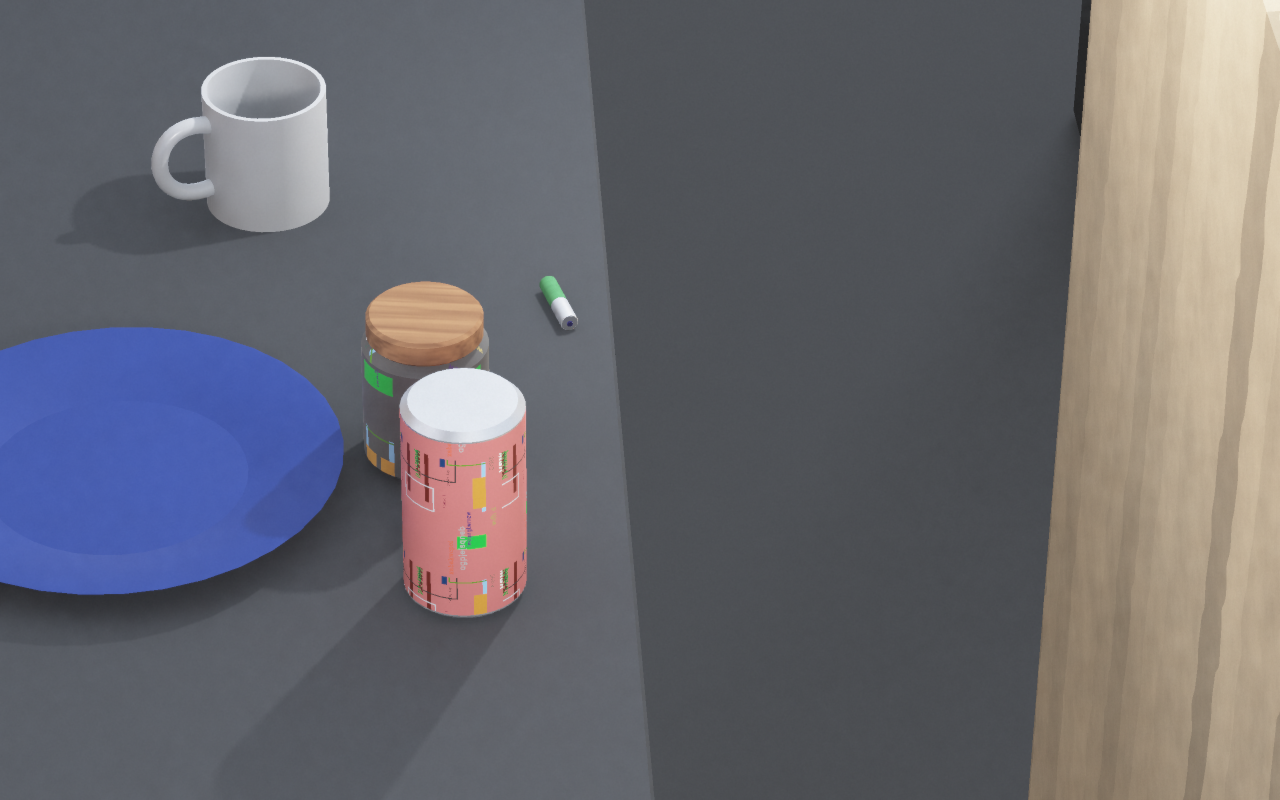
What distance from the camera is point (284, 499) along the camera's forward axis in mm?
2455

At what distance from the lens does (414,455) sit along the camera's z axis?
2.337 m

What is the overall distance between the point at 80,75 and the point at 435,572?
0.608 meters

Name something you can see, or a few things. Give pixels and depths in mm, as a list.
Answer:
- can (463,492): 2337 mm
- battery (558,303): 2619 mm

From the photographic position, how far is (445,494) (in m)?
2.339

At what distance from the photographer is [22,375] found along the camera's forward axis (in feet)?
8.357

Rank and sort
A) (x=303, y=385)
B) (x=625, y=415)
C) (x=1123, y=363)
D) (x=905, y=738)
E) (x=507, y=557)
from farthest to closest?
(x=625, y=415)
(x=905, y=738)
(x=1123, y=363)
(x=303, y=385)
(x=507, y=557)

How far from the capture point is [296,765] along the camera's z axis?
2.289 metres

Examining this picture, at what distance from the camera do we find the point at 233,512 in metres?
2.457

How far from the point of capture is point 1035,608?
12.606 ft

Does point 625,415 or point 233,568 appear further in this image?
point 625,415

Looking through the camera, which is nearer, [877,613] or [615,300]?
[877,613]

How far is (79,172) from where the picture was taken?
2748 millimetres

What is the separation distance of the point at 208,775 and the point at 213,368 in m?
0.345

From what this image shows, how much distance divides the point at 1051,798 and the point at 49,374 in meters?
1.097

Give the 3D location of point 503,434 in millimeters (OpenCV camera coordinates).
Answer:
(-71, 18, 2326)

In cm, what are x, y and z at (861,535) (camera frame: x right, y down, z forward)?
(19.4, 11.9, 392.5)

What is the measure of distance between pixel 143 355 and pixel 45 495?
0.131 meters
